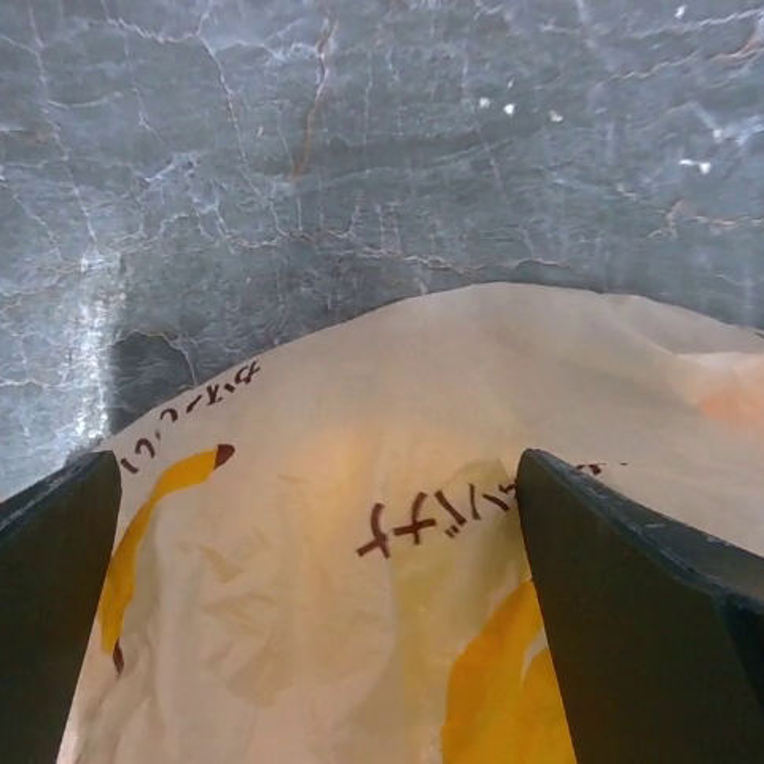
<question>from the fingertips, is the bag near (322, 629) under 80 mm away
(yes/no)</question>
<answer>yes</answer>
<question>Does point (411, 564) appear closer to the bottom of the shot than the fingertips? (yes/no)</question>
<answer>yes</answer>
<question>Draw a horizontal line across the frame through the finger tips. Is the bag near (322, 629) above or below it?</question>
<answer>below</answer>
